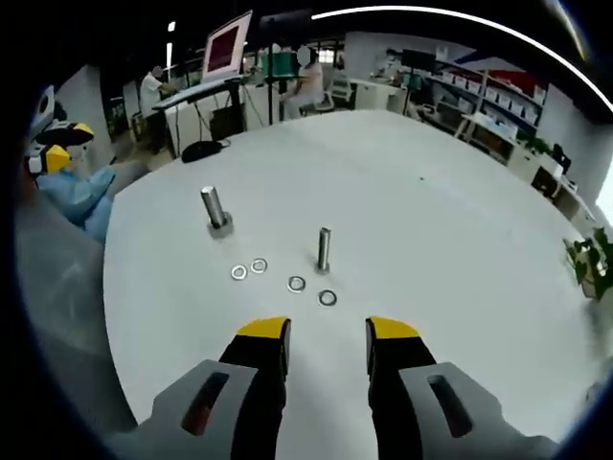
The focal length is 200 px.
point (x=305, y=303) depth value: 18.6 centimetres
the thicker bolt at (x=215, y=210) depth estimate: 21.8 centimetres
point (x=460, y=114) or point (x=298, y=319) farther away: point (x=460, y=114)
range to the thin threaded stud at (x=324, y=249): 18.7 centimetres
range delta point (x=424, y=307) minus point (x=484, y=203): -15.0 centimetres
